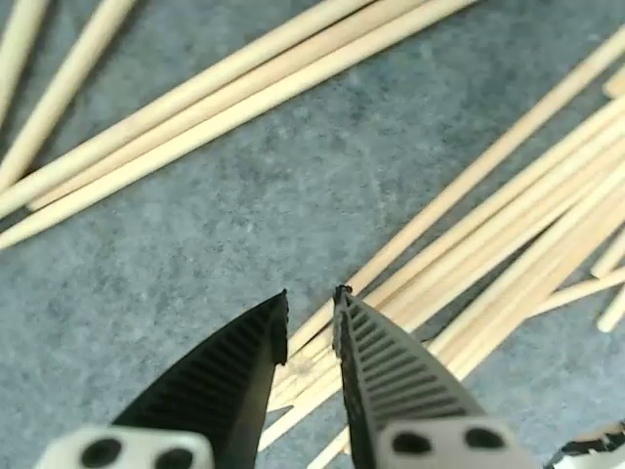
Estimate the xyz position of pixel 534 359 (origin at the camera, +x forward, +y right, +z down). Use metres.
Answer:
(0.186, 0.093, 0.052)

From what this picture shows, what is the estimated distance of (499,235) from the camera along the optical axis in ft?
0.491

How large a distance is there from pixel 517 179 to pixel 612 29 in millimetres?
47

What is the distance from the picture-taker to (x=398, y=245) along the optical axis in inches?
5.85

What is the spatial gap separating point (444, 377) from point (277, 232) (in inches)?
2.84

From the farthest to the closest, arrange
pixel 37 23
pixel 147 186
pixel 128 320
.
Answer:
pixel 128 320 > pixel 147 186 > pixel 37 23

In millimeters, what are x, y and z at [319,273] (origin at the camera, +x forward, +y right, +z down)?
(155, 3, 14)

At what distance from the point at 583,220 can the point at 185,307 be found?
142 mm

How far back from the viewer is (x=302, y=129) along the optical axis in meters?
0.128

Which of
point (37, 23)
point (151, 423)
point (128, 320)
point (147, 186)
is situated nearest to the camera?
point (151, 423)

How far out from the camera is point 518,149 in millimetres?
137

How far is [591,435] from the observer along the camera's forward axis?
21.6cm

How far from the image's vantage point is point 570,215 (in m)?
0.151

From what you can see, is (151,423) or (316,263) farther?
(316,263)

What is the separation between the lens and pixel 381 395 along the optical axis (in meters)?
0.090

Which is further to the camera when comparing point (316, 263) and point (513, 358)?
point (513, 358)

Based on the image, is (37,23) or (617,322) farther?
(617,322)

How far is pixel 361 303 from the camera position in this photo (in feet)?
0.406

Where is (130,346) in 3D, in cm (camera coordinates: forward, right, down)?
(16.4, -6.8, 4.2)

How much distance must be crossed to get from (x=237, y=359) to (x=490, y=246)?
97mm

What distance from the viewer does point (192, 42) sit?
0.377 ft

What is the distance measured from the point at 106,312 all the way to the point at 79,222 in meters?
0.036

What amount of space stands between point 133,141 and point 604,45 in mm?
134
